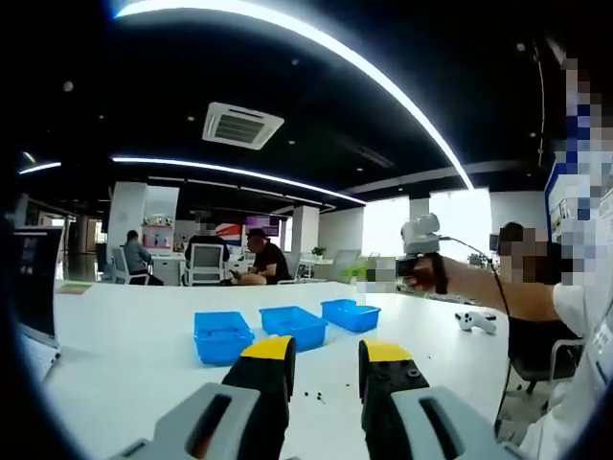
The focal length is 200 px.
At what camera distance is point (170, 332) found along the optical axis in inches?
14.81

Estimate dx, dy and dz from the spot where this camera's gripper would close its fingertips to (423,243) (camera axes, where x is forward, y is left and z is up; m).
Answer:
(0.203, -0.185, 0.059)

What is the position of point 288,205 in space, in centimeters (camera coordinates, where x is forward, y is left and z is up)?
(561.3, 92.3, 121.6)

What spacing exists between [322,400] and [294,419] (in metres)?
0.061

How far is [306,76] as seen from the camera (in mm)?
1510

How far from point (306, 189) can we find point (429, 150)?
3.170 m

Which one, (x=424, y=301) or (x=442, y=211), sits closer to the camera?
(x=424, y=301)

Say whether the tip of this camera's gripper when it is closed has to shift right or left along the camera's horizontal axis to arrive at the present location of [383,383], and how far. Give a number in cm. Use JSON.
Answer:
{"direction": "right", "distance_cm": 2.7}

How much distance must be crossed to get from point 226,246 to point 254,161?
1.877 m

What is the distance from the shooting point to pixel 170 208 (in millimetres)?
3045

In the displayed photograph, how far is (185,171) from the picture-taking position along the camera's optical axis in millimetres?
3580

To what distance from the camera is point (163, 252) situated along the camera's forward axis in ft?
9.413

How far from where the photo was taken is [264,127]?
213.4 centimetres

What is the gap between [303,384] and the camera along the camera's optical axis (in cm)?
28.2

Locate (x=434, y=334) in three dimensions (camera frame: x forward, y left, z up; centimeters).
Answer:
(48.2, -32.7, -25.0)

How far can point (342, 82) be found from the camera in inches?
63.55

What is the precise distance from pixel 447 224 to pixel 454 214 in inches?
12.29

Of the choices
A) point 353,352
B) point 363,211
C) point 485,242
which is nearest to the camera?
point 353,352

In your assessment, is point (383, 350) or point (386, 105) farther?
point (386, 105)

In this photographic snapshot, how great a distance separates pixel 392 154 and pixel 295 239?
3.294m

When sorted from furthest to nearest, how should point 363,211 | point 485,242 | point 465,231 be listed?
point 363,211
point 465,231
point 485,242

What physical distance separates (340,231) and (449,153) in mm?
3688

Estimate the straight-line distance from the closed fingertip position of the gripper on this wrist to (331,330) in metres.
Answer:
0.462

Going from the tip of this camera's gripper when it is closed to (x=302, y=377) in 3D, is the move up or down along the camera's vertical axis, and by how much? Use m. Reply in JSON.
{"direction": "down", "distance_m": 0.177}

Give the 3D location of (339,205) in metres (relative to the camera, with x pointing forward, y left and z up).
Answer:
(5.561, -0.510, 1.197)

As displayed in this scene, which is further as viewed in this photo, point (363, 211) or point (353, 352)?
point (363, 211)

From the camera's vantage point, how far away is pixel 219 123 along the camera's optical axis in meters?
1.887
